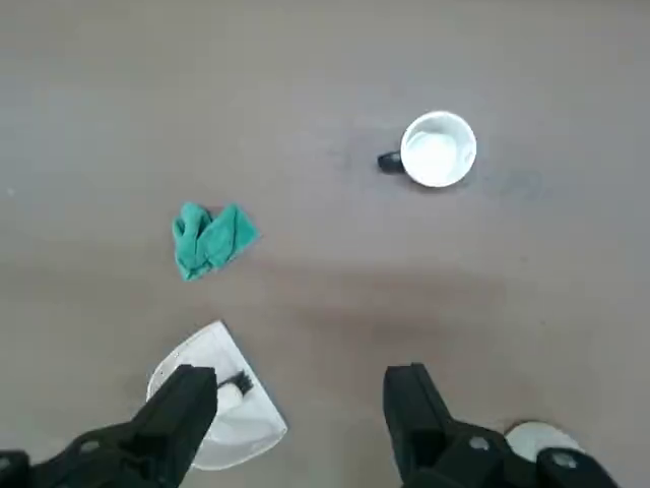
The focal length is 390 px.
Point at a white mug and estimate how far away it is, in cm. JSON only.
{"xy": [437, 155], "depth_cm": 57.5}
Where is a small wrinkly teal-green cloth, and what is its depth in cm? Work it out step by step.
Pixel: (208, 241)
Edge pixels: (176, 249), (245, 214)
Apparent span = sqrt((245 - 176)^2 + (249 - 214)^2) = 77 px
Actual span: about 12.0 cm
Depth = focal length * actual span / apparent span = 390 * 12.0 / 77 = 60.8 cm
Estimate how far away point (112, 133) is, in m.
0.643
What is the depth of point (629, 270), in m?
0.581
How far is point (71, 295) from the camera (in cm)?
69.2
